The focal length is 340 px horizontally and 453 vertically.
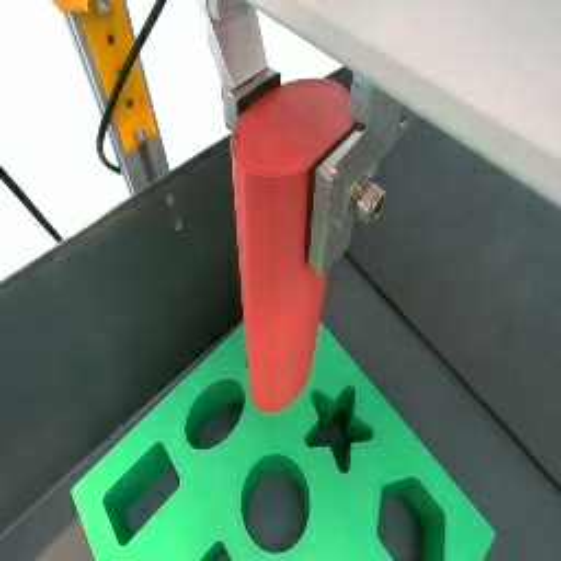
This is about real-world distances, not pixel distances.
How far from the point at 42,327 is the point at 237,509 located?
18.3 centimetres

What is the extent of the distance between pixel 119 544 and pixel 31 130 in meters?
0.487

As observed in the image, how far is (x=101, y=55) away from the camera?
254 mm

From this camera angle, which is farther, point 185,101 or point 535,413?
point 185,101

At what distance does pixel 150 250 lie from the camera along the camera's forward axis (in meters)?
0.296

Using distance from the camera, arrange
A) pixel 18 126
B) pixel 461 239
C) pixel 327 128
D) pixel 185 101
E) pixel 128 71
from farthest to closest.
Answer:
pixel 185 101, pixel 18 126, pixel 461 239, pixel 128 71, pixel 327 128

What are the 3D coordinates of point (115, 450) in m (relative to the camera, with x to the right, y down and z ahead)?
(-0.130, 0.104, 0.277)

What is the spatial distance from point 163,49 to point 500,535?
659 millimetres

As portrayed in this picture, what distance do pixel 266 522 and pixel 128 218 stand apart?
226 mm

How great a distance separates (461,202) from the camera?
348 mm

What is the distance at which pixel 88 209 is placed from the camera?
0.571m

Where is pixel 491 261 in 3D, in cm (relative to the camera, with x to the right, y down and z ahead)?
(21.4, -1.4, 33.3)

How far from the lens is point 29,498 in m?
0.299

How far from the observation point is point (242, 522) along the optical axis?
0.830ft

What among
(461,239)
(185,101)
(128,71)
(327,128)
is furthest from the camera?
(185,101)

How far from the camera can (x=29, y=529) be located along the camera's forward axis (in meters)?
0.295

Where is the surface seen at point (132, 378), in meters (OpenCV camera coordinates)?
(-0.135, 0.070, 0.325)

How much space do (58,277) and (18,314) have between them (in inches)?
1.28

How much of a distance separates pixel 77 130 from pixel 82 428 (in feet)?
1.296

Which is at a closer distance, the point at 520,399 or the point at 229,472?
the point at 229,472

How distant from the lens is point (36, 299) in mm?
252

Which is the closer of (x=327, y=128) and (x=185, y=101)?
(x=327, y=128)

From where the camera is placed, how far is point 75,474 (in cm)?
31.5
